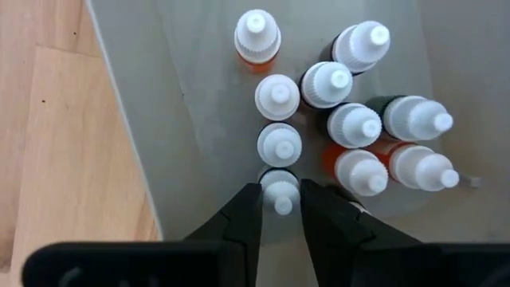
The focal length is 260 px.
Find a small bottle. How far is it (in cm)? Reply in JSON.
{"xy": [279, 142], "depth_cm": 9.7}
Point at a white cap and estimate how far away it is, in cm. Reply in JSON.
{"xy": [355, 124], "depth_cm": 9.4}
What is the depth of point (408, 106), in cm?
9.7
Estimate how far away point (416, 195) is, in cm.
13.7
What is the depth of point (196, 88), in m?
0.131
